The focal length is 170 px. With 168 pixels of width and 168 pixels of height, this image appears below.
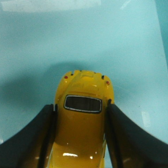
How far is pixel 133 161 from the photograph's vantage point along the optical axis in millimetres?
71

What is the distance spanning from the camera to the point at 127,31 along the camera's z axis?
198 mm

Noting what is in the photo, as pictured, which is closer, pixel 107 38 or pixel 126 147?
pixel 126 147

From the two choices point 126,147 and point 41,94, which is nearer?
point 126,147

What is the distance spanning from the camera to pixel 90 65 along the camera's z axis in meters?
0.192

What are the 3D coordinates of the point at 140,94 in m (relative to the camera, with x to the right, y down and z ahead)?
(0.065, 0.012, 0.201)

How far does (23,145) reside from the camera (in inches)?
2.78

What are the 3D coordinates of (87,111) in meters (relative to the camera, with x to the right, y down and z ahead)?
(0.002, 0.018, 0.112)

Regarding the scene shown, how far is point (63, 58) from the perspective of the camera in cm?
18.8

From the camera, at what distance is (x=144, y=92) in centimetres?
20.1

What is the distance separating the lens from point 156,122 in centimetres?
20.3

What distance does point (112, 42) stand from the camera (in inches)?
7.70

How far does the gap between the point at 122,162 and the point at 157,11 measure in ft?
0.600

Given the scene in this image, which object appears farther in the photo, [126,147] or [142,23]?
[142,23]

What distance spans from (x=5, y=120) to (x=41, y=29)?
0.337 ft
